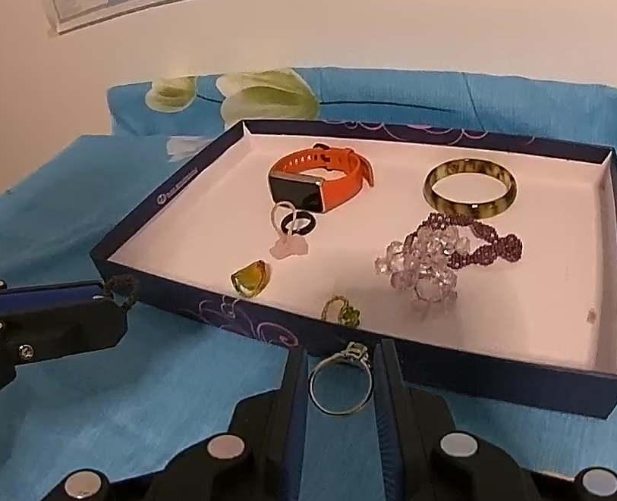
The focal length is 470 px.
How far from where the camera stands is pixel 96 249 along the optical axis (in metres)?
0.276

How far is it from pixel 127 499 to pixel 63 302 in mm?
93

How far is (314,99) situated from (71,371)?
0.315 meters

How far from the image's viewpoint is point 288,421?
0.088 m

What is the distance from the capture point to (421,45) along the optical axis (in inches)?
14.32

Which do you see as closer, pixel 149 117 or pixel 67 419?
pixel 67 419

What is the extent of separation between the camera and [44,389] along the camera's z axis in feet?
0.755

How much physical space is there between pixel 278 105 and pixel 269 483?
0.415m

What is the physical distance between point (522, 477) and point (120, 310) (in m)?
0.135

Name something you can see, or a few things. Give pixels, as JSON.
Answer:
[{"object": "silver ring", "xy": [341, 386]}]

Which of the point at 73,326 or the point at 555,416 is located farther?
the point at 555,416

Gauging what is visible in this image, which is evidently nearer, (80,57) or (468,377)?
(468,377)

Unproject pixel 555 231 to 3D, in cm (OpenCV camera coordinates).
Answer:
(14.6, -1.1, 24.8)

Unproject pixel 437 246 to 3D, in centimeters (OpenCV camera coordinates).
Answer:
(7.1, -0.2, 25.0)

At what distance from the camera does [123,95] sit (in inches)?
21.87

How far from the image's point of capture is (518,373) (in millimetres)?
159

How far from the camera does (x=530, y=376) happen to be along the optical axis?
6.20 inches

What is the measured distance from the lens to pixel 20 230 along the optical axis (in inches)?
15.08
